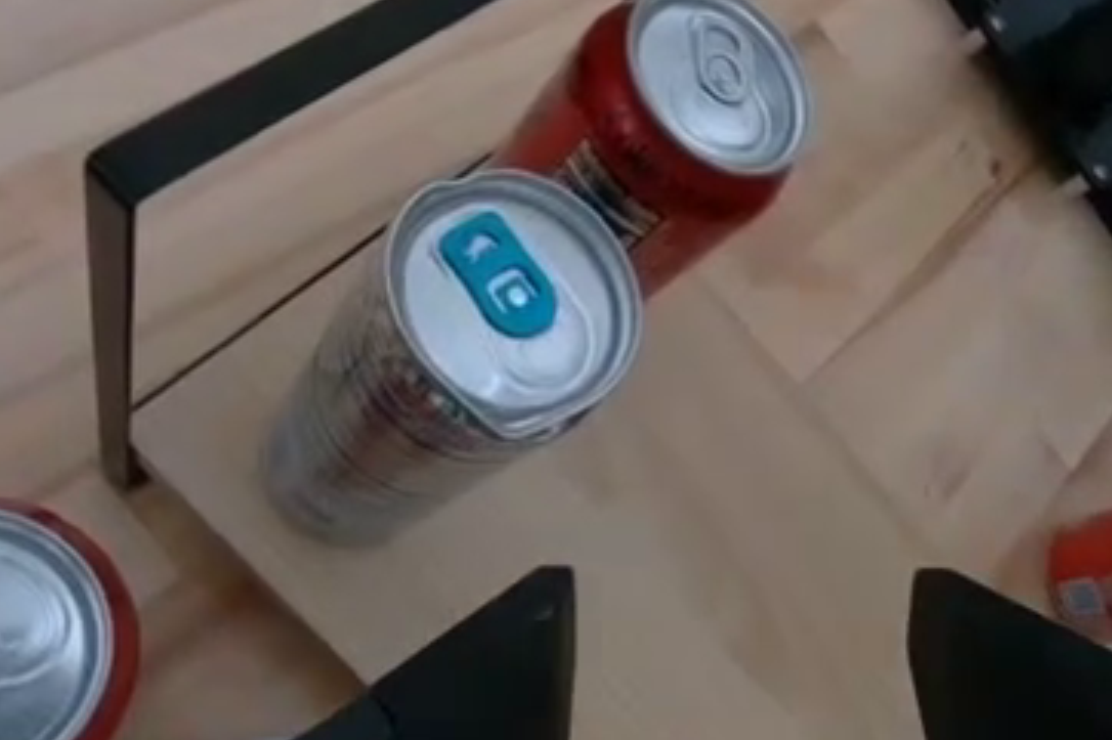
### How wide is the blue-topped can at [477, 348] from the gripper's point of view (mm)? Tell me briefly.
Somewhere near 46 mm.

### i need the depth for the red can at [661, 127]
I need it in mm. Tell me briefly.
It's 237 mm away.

